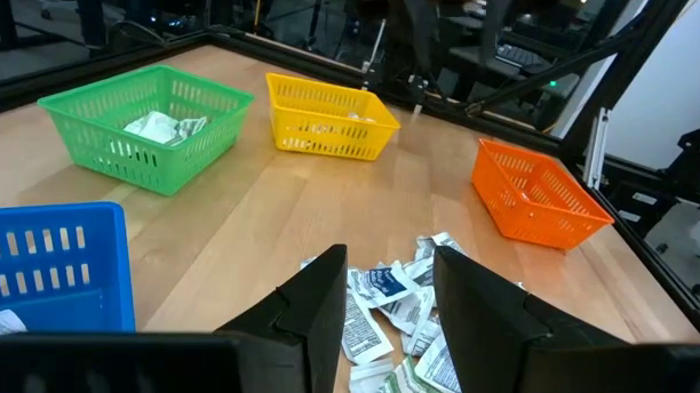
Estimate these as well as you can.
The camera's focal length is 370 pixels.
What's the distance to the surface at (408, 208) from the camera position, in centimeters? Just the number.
40.7
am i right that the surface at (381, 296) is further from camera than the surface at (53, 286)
Yes.
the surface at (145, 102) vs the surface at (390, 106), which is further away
surface at (390, 106)
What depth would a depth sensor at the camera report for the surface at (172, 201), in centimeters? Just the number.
30.9
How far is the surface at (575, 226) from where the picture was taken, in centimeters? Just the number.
39.5
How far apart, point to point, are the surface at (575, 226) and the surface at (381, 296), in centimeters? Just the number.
25.7
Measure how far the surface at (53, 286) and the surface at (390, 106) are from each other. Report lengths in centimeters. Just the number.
57.5
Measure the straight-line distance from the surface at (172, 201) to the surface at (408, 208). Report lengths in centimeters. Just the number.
23.5
